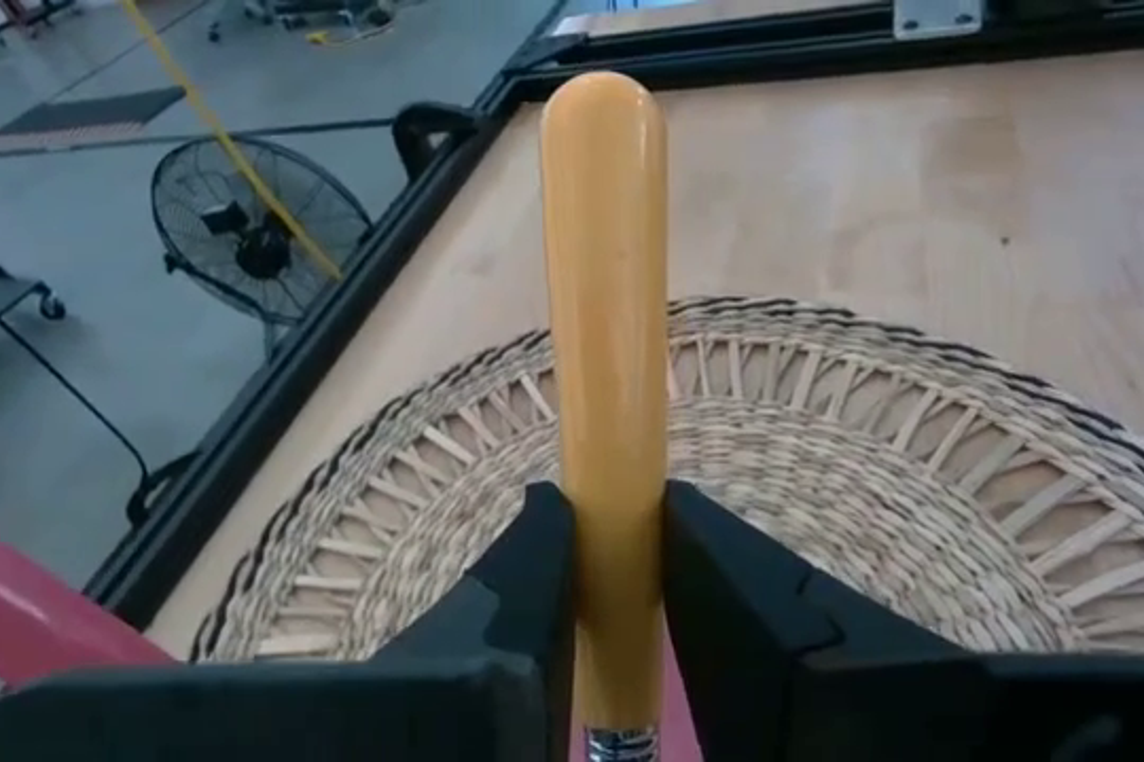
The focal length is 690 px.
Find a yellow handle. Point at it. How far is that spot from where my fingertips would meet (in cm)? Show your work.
Where the fingertips would meet: at (612, 507), depth: about 11.0 cm
Yellow handle: at (606, 191), depth: about 8.8 cm
Ahead = object depth - fingertip depth = 8.8 - 11.0 = -2.2 cm
Right of the fingertips: about -0.3 cm
Down from the fingertips: about -4.4 cm
Distance = sqrt(ahead^2 + right^2 + down^2) = sqrt((-2.2)^2 + (-0.3)^2 + (-4.4)^2) = 4.9 cm
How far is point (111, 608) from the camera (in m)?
0.29
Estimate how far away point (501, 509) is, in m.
0.29
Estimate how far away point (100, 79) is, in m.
4.45
